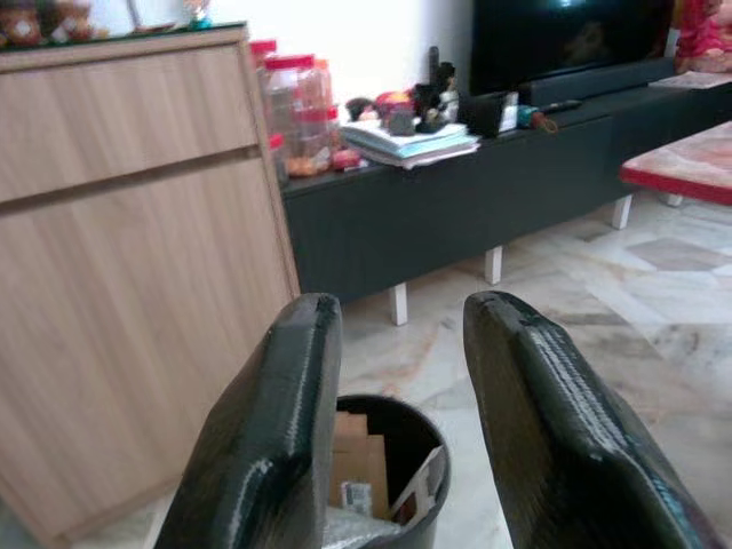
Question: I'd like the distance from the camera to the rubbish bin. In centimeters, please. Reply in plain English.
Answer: Around 82.9 centimeters.

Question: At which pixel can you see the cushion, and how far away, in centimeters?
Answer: This image doesn't seem to have a cushion in it.

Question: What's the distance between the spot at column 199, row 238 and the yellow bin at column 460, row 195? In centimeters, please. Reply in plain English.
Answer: I can't find the yellow bin in this picture.

